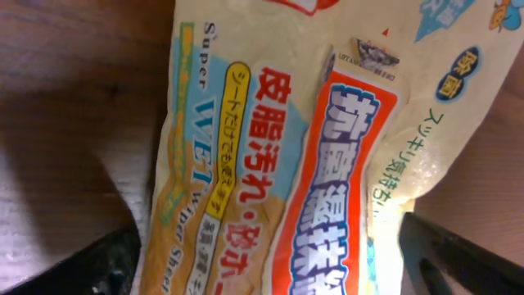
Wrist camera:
Could you work out how far sideways the hand has to go to line up with the bag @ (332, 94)?

right: 2.0 cm

The bag: how far above or below the gripper axis, as the wrist camera sees it?

up: 5.4 cm

How far from the camera would you say the bag is?

about 7.3 cm

